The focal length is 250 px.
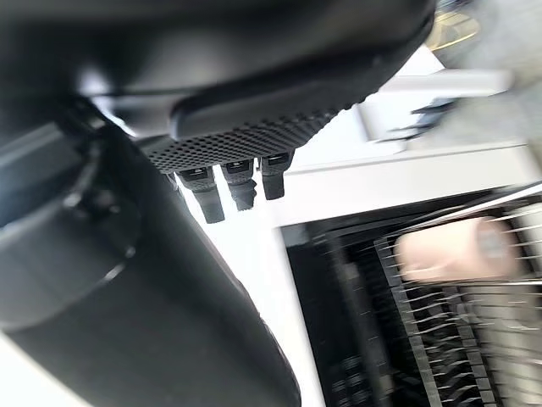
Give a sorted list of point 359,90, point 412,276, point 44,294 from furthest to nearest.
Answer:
1. point 412,276
2. point 359,90
3. point 44,294

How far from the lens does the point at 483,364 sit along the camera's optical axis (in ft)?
1.41

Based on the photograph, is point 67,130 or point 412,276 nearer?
point 67,130

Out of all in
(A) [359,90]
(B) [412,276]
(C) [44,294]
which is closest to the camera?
(C) [44,294]

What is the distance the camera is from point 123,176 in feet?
0.16

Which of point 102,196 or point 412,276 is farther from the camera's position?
point 412,276

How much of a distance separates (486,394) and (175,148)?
613mm

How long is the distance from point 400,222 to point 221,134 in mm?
442

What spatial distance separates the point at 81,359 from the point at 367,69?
0.09 metres

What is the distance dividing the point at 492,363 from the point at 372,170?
384mm

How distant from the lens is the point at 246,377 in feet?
0.25

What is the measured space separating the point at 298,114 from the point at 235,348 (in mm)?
68

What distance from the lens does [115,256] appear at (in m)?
0.05

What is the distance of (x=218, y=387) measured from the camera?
69 millimetres

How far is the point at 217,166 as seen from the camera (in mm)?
123

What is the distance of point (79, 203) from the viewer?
4.3 cm

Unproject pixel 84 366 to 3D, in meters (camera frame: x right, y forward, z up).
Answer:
(-0.037, 0.051, -0.031)

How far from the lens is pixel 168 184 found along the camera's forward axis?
64mm

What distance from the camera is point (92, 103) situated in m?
0.05

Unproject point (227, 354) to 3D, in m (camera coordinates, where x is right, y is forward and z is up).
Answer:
(-0.012, 0.070, -0.039)

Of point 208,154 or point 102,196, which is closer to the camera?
point 102,196

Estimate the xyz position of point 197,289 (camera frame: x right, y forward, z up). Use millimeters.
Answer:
(-18, 63, -19)
